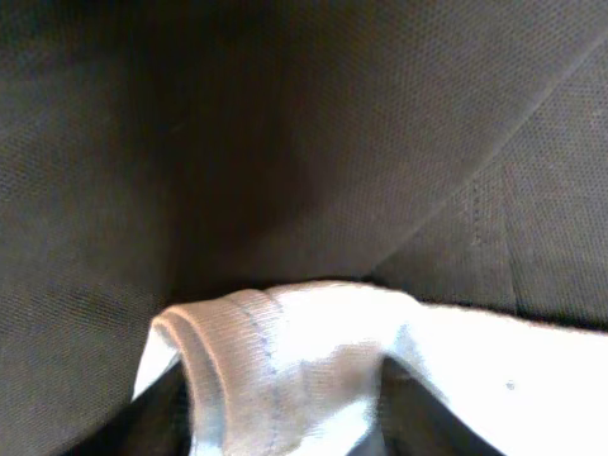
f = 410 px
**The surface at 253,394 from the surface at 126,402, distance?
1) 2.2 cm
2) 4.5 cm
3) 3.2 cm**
2) 4.5 cm

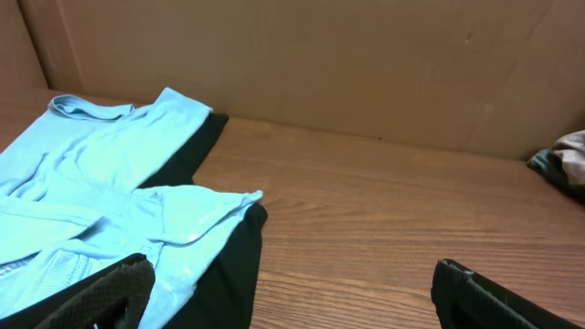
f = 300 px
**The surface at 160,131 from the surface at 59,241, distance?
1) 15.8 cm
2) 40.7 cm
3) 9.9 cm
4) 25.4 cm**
4) 25.4 cm

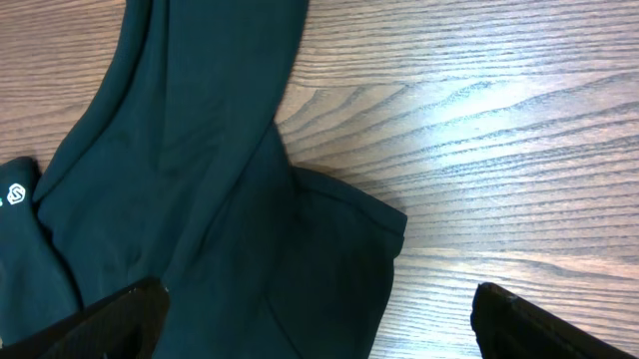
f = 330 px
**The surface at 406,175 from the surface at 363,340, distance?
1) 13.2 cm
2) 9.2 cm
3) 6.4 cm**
1) 13.2 cm

